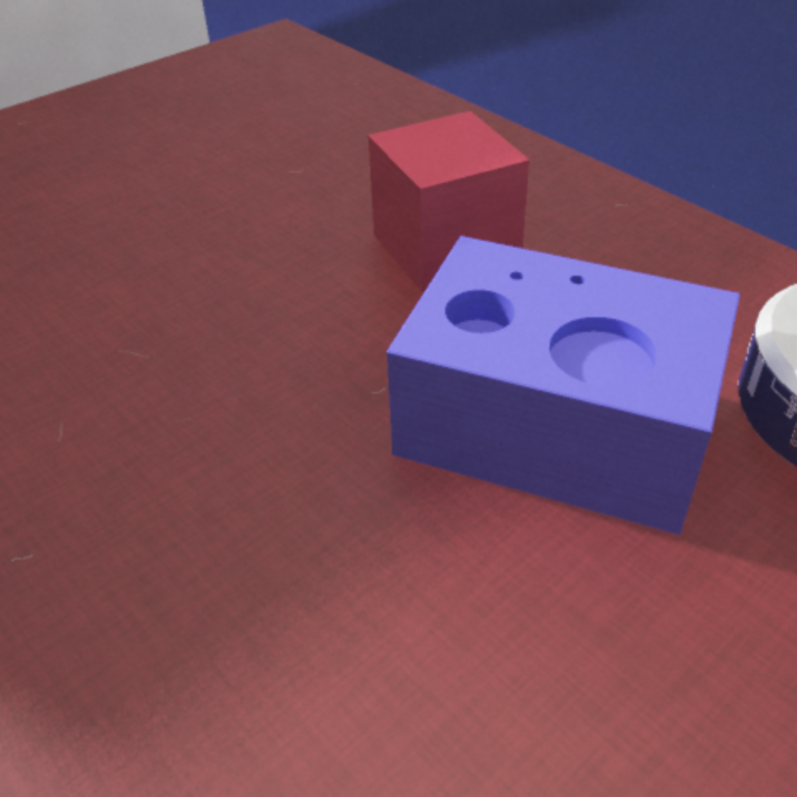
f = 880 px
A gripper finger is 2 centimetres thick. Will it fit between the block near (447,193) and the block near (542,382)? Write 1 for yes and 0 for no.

1

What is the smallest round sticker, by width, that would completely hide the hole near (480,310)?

approximately 2 centimetres

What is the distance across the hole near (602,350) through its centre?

approximately 3 centimetres

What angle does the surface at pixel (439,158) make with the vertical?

approximately 90 degrees

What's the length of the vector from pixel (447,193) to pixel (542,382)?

approximately 12 centimetres

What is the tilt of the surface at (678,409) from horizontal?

approximately 0 degrees

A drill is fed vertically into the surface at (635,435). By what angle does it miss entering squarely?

approximately 90 degrees

